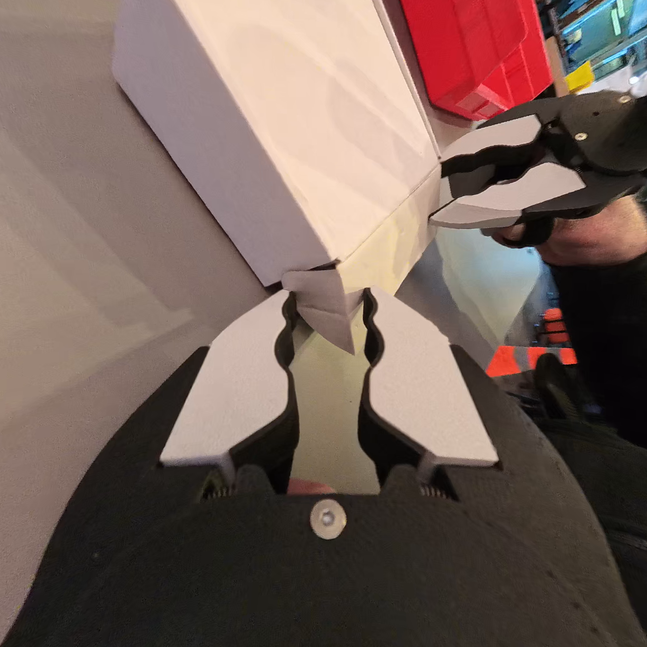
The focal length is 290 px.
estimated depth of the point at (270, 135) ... 10.3 cm
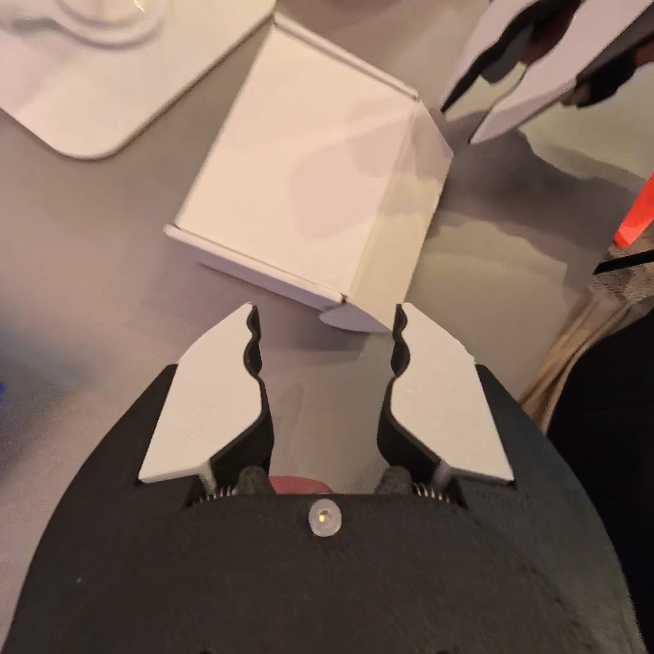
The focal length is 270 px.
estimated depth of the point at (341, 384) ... 21.1 cm
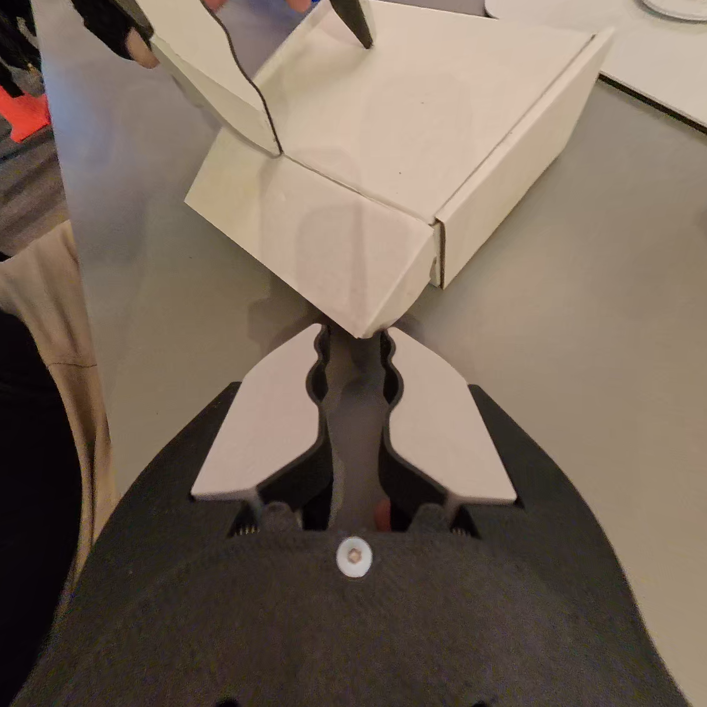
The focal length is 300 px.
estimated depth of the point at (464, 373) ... 14.6 cm
